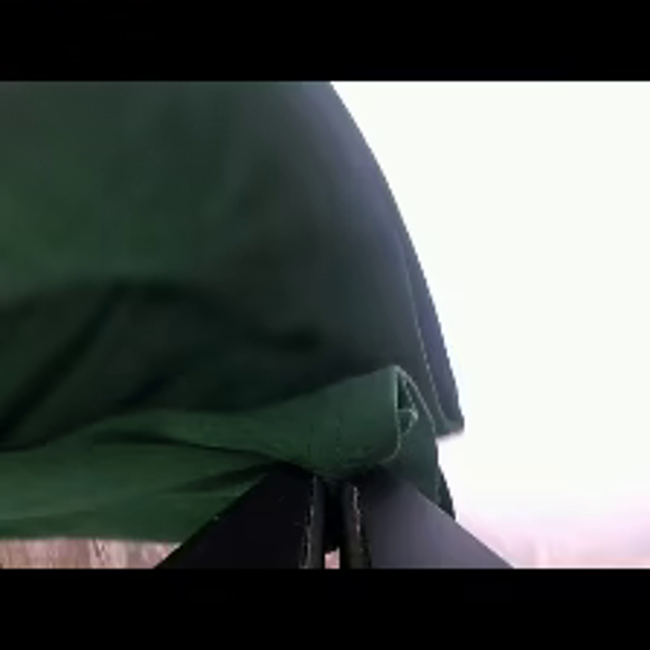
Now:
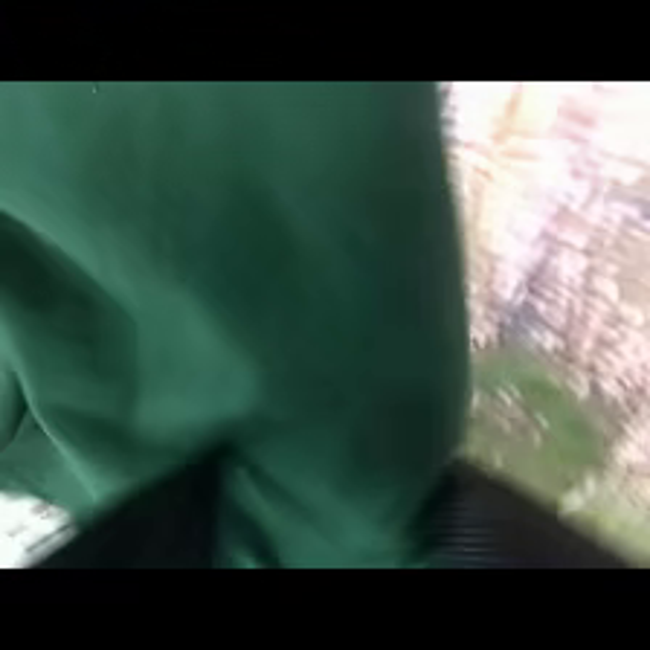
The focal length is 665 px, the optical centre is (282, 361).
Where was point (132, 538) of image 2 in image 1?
on the gripper
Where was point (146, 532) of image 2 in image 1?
on the gripper
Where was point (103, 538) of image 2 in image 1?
on the gripper
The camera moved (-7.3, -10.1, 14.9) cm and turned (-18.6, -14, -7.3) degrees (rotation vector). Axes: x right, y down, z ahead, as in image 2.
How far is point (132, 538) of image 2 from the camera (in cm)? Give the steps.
In image 1: it moves with the camera, so can't triangulate
Depth by eye ≈ 10.4 cm
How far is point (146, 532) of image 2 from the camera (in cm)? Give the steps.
In image 1: it moves with the camera, so can't triangulate
Depth by eye ≈ 10.7 cm
